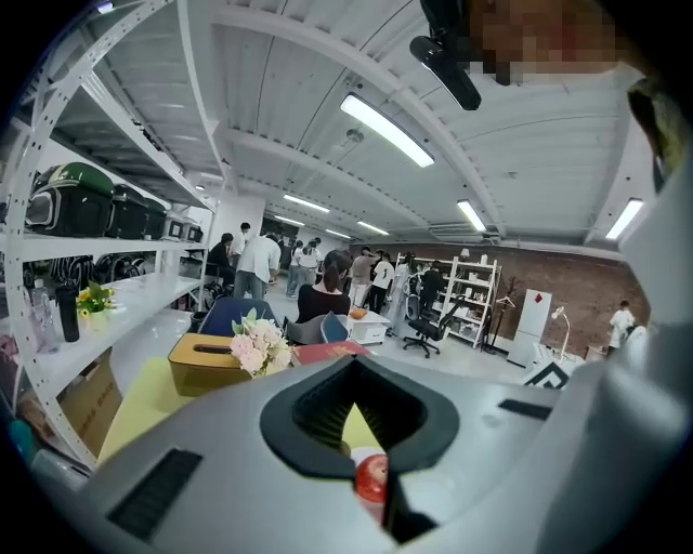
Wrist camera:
Does the camera see the surface at column 270, row 339 from a shorter distance than the surface at column 365, row 271? Reply YES or NO.
YES
Find the depth of the surface at column 458, row 329. (in cm)
328
Is the surface at column 355, row 182 or is the surface at column 256, row 143 the farther one from the camera?
surface at column 355, row 182
depth from camera for the surface at column 266, row 359
(in cm)
30
The surface at column 476, row 186 — depth, in cm?
186
